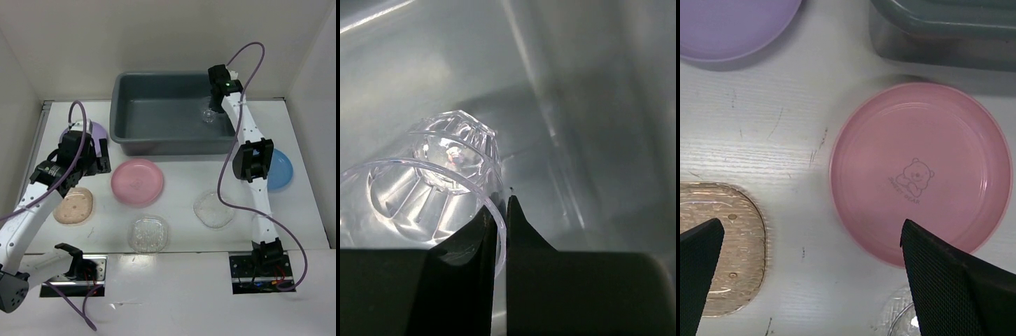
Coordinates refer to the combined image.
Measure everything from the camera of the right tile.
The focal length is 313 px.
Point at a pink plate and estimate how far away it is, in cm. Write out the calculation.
Location: (920, 170)
Endpoints: (832, 189), (1008, 153)
Span in pixels = sqrt((1008 - 832)^2 + (189 - 153)^2) = 180 px
Actual span ≈ 19.6 cm
Distance from the camera = focal length * actual span / span in pixels = 313 * 19.6 / 180 = 34.1 cm
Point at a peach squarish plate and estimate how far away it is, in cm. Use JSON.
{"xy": [737, 244], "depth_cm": 34.1}
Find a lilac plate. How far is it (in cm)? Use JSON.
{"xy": [711, 24], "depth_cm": 33.4}
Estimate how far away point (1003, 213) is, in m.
0.338
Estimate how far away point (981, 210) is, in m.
0.351
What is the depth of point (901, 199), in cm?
35.0
